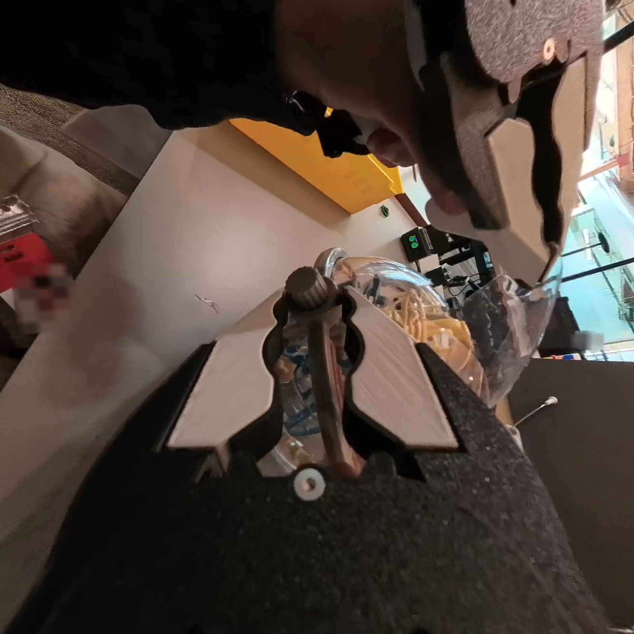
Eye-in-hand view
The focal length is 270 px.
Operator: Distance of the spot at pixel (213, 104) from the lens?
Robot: Its depth is about 15.9 centimetres.
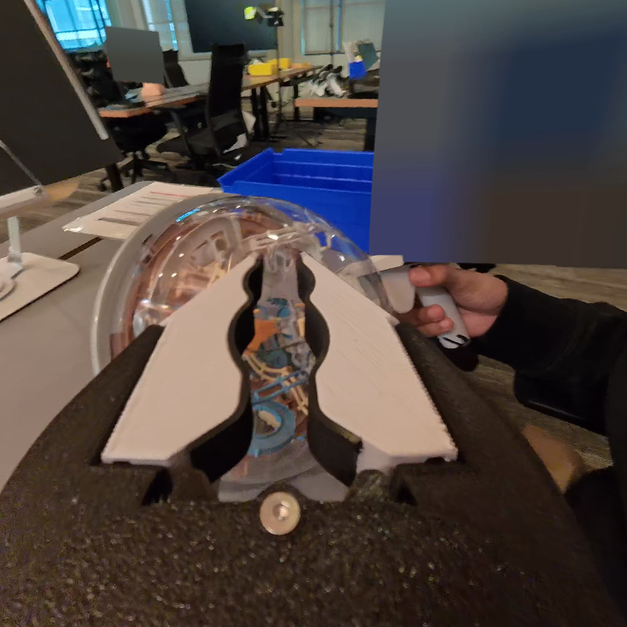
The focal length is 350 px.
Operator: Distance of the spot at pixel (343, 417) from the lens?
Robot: Its depth is about 7.3 centimetres.
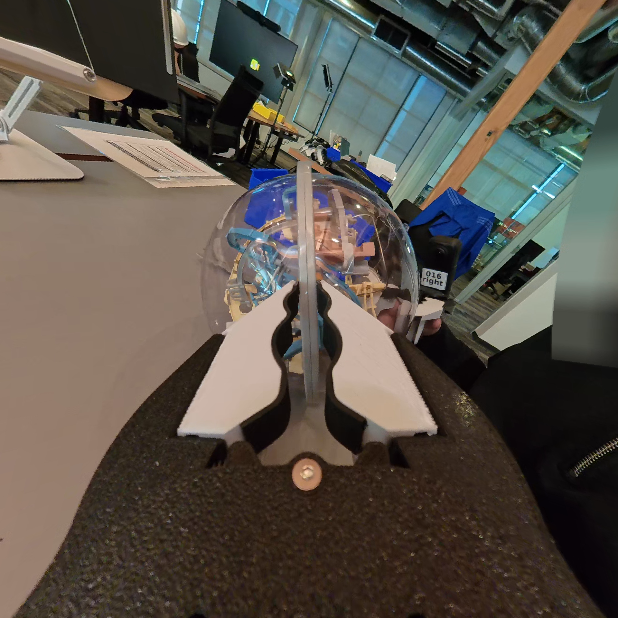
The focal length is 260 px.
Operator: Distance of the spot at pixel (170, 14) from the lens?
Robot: Its depth is about 37.2 centimetres.
